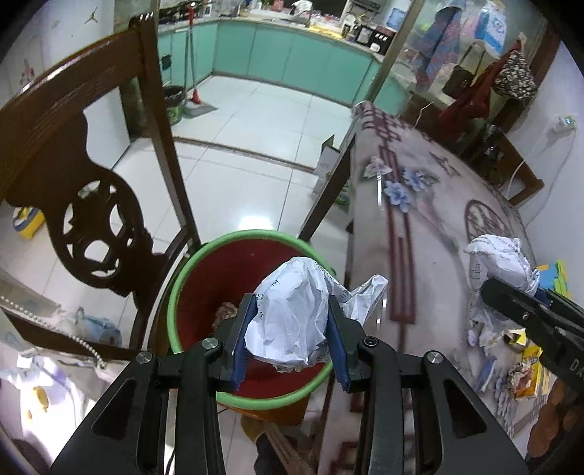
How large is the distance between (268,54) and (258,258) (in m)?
2.467

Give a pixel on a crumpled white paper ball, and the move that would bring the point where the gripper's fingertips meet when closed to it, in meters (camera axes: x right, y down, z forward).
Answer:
(292, 314), offset (0.002, -0.004, -0.041)

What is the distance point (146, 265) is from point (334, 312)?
0.395m

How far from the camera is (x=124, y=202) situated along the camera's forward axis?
275 millimetres

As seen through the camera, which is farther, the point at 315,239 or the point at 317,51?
the point at 317,51

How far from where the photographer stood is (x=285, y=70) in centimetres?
194.3

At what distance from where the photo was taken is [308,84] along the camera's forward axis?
206.6 cm

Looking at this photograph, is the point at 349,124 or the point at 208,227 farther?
the point at 349,124

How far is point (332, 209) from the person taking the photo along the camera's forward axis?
4.217 feet

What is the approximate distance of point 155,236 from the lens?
3.172 ft

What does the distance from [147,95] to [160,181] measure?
105.0 centimetres

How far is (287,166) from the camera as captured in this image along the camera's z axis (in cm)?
140.4

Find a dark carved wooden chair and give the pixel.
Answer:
[91,204]

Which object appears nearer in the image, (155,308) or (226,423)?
(155,308)

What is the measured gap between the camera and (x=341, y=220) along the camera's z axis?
1260mm

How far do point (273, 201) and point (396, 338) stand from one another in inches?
42.76

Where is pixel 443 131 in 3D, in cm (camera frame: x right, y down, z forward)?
(81.8, -56.6, 86.1)

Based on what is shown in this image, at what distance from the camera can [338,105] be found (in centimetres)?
218.6

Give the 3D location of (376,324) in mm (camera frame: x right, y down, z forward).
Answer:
(97, 93, 220)
